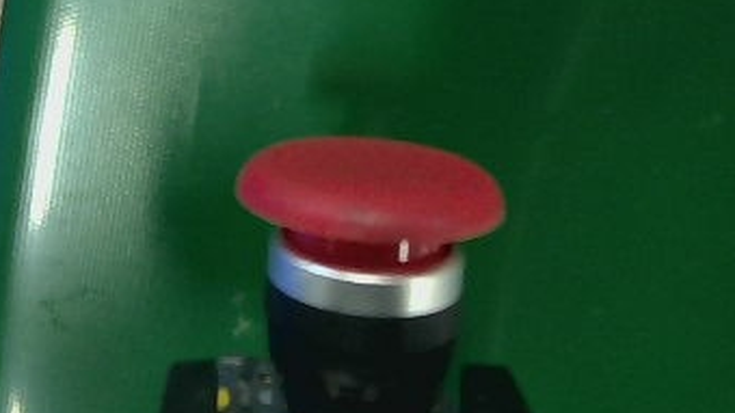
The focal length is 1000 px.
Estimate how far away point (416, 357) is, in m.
0.138
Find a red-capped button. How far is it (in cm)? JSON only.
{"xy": [372, 204], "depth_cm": 13.6}
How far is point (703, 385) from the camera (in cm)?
20.4
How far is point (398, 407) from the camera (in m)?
0.139
